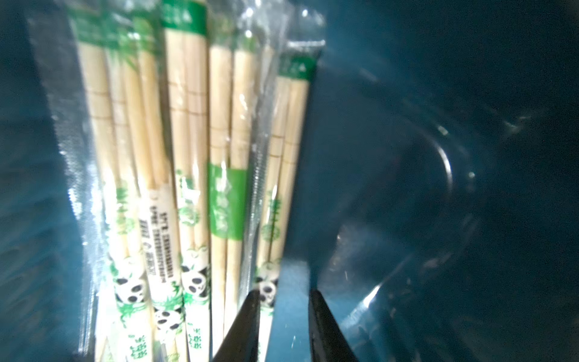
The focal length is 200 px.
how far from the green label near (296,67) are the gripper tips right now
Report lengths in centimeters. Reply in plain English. Measured from the fingertips, the green label near (296,67) is 8.9 cm away.
